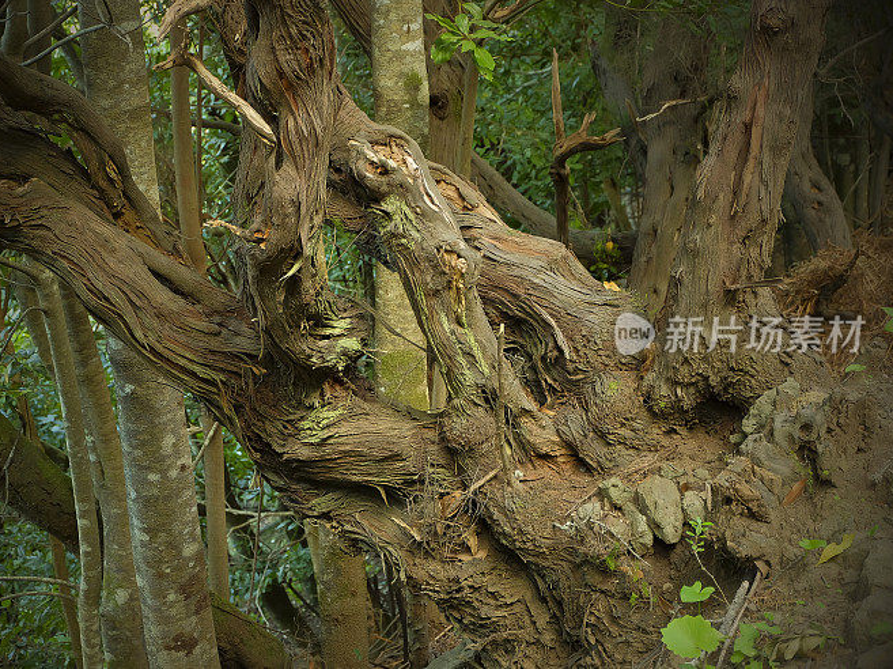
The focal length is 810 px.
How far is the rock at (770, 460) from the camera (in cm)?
274.4
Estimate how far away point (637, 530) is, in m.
2.682
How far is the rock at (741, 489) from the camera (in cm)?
265.2
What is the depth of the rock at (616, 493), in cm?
277.0
